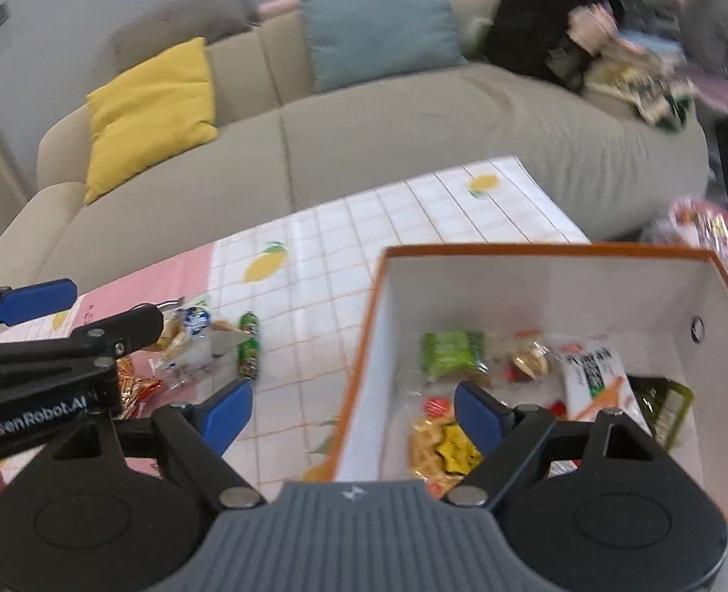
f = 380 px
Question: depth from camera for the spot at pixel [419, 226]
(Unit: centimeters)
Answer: 49.2

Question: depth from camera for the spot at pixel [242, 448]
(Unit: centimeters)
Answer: 32.7

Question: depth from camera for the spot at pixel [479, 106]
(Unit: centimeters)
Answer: 70.1

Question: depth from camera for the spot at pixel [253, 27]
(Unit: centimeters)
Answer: 98.3

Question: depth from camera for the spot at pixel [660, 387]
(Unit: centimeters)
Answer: 23.9

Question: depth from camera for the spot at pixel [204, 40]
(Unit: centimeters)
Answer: 93.3

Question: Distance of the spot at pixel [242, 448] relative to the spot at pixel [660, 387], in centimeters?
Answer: 37.0

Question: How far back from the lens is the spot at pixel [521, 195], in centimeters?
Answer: 49.9

